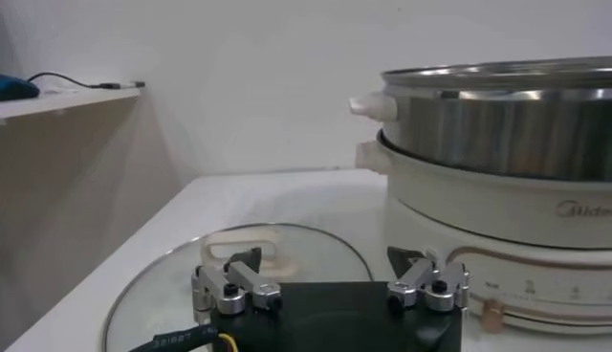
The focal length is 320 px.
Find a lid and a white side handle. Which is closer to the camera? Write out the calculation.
Lid: at (309, 255), depth: about 40.8 cm
White side handle: at (375, 105), depth: about 31.4 cm
Comparison: 31.4 < 40.8
Answer: white side handle
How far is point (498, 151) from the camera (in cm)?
23.0
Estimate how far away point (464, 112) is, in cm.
23.8
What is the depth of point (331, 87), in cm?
66.1
